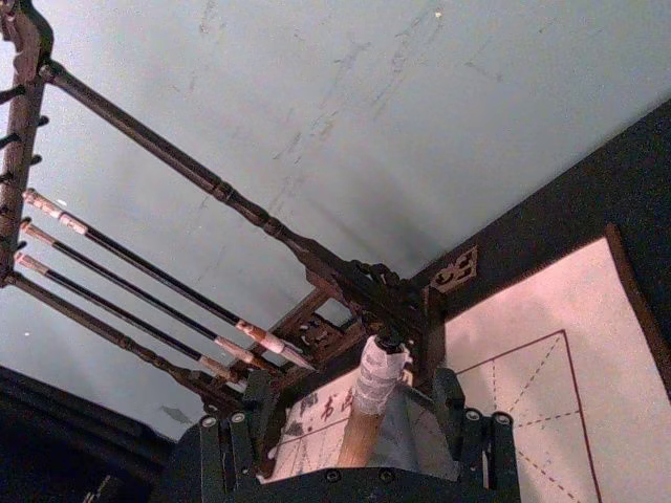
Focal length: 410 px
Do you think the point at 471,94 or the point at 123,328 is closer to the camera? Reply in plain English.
The point at 471,94 is nearer.
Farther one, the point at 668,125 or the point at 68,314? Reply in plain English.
the point at 68,314
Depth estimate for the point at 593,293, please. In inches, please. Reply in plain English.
Somewhere near 9.1 inches.
